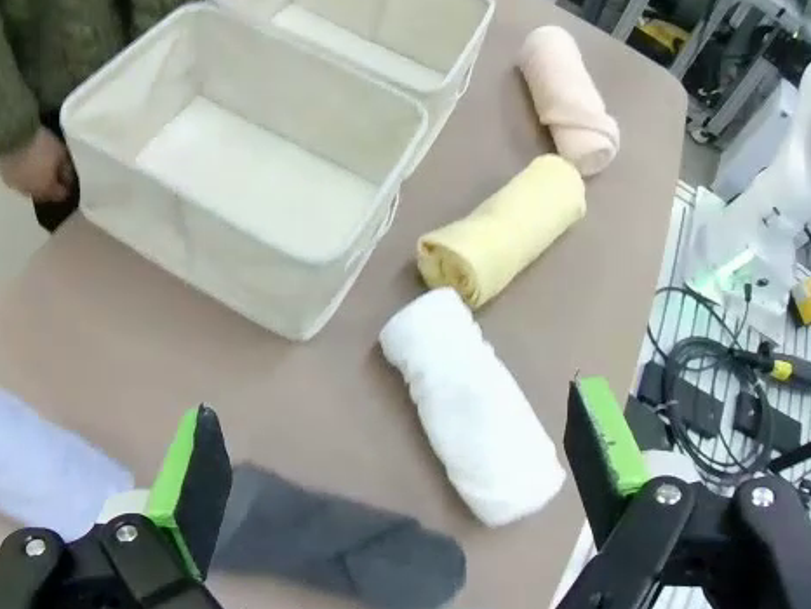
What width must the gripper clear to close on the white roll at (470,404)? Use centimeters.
9.1 centimeters
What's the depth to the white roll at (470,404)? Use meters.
0.500 meters
